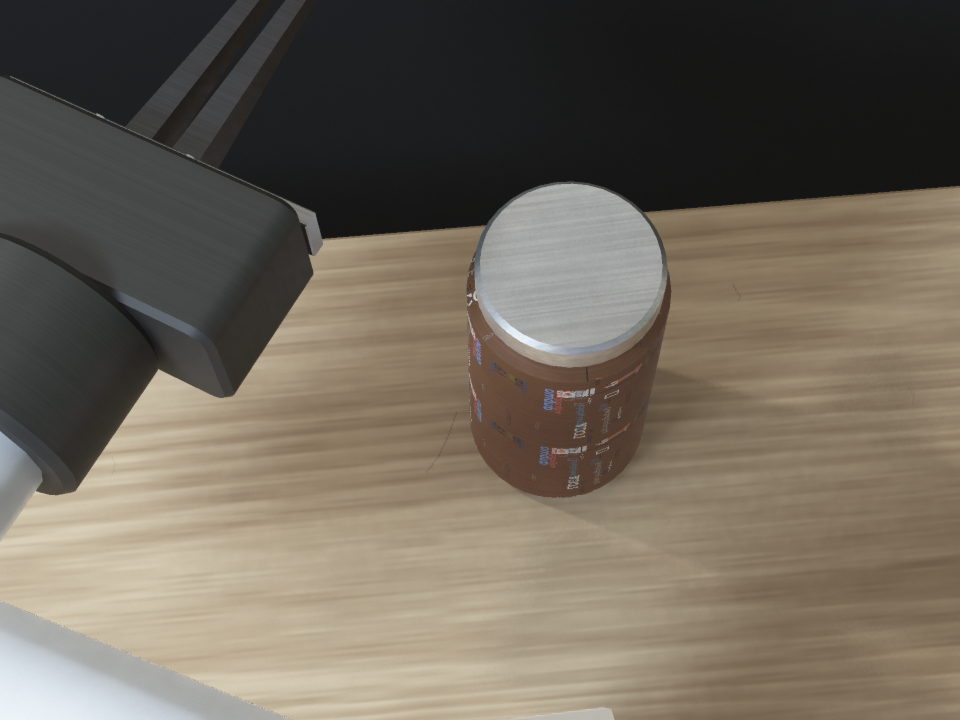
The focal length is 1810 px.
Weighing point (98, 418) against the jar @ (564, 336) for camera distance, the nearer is point (98, 418).
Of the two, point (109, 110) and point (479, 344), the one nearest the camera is point (479, 344).
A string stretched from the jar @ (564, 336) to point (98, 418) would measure 17.3 centimetres.
